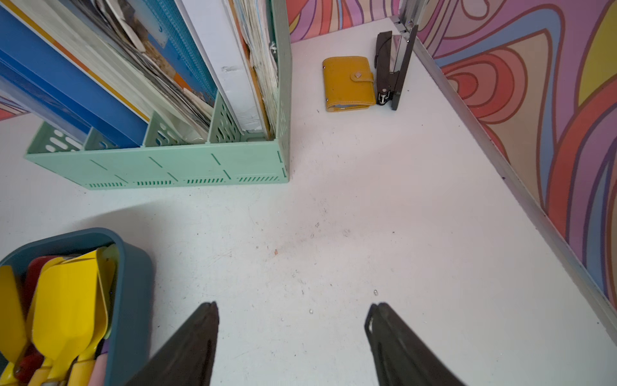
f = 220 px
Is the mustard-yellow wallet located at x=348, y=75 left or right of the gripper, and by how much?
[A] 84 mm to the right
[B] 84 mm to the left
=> [A]
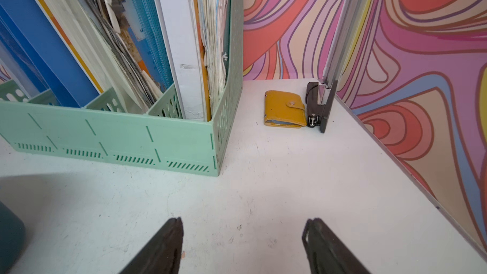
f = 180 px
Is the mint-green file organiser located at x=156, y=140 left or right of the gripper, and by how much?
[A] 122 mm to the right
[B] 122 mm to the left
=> [B]
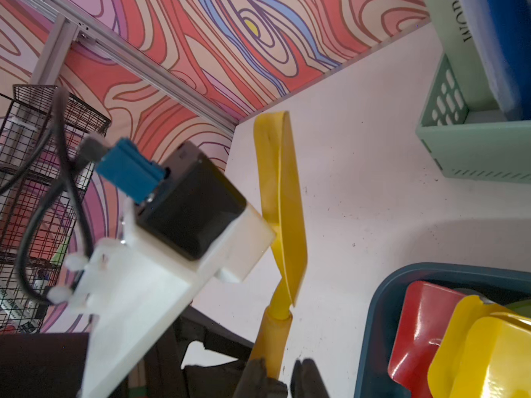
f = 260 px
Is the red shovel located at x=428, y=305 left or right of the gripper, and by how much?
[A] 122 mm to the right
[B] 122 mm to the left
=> [A]
